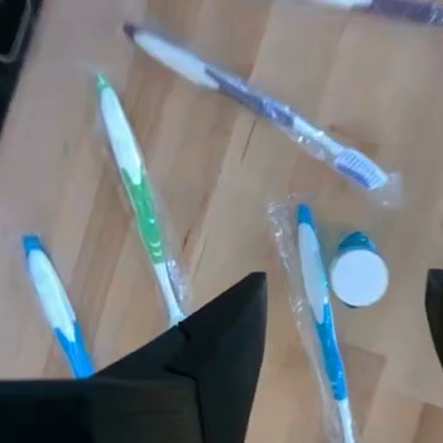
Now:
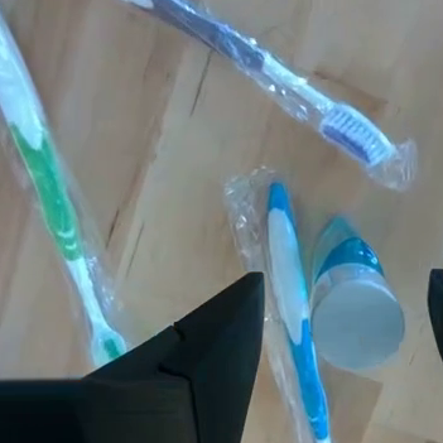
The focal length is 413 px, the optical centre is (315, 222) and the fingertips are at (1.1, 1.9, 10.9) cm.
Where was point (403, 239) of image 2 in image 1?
[397, 243]
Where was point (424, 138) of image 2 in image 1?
[409, 170]
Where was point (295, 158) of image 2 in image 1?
[317, 187]
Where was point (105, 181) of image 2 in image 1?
[183, 206]
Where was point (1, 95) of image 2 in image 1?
[116, 149]
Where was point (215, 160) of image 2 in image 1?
[260, 190]
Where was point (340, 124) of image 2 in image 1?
[347, 162]
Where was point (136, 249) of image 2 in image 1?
[202, 255]
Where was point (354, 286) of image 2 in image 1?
[354, 256]
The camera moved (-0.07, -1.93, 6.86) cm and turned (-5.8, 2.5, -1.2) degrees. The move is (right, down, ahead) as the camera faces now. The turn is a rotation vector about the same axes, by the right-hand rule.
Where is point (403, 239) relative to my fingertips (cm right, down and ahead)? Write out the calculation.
Match in image 1: (397, 243)
Lens distortion: small
Corrected for the turn = (397, 243) rotated by (5.8, -2.5, 1.2) degrees = (378, 203)
Parallax in y = 203 - 239 = -36 px
Pixels from centre = 203 - 222 = -19 px
Depth = (focal length · move down - pixels from centre · move ahead) / parallax = (413 · (-1.93) - (-19) · 6.86) / (-36) = (-797.09 - (-130.34)) / (-36) = -666.75 / (-36) = 18.5 cm
Right of the camera = (x - centre x) · depth / focal length = (403 - 315) · 18.5 / 413 = 3.9 cm
Down from the camera = (y - centre y) · depth / focal length = (239 - 222) · 18.5 / 413 = 0.8 cm
From the fingertips = (right, down, depth) - fingertips = (3.9, 0.8, 18.5) - (1.1, 1.9, 10.9) = (2.8, -1.1, 7.6) cm
Would closing now pinch that exact spot? no
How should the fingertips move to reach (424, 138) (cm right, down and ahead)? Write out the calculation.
Match in image 1: (409, 170)
Lens distortion: small
Corrected for the turn = (409, 170) rotated by (5.8, -2.5, 1.2) degrees = (393, 129)
Parallax in x = 393 - 424 = -31 px
Pixels from centre = 393 - 315 = 78 px
Depth = (focal length · move right - pixels from centre · move ahead) / parallax = (413 · (-0.07) - 78 · 6.86) / (-31) = (-28.91 - 535.08) / (-31) = -563.99 / (-31) = 18.2 cm
Right of the camera = (x - centre x) · depth / focal length = (424 - 315) · 18.2 / 413 = 4.8 cm
Down from the camera = (y - centre y) · depth / focal length = (138 - 222) · 18.2 / 413 = -3.7 cm
From the fingertips = (right, down, depth) - fingertips = (4.8, -3.7, 18.2) - (1.1, 1.9, 10.9) = (3.7, -5.6, 7.3) cm
Would closing now pinch that exact spot? no
